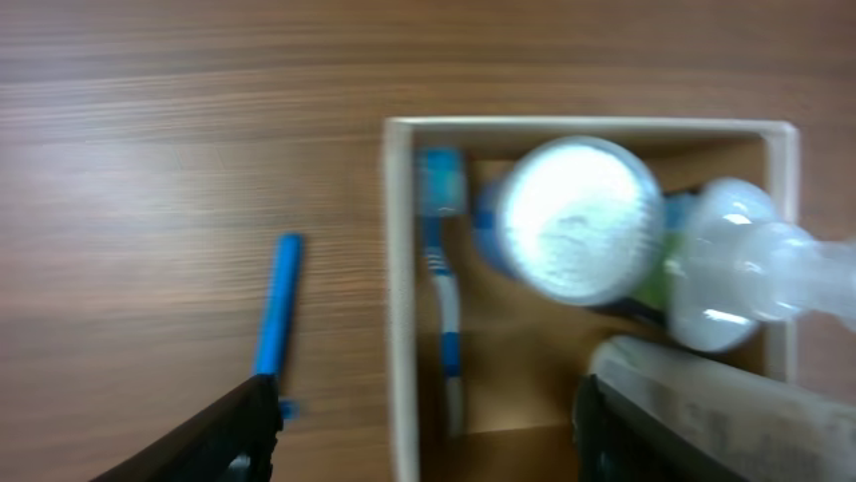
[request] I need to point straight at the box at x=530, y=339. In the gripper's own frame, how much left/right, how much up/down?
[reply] You'd move 68 millimeters to the right and 114 millimeters down.
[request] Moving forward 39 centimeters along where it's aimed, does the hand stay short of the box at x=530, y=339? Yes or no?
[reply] No
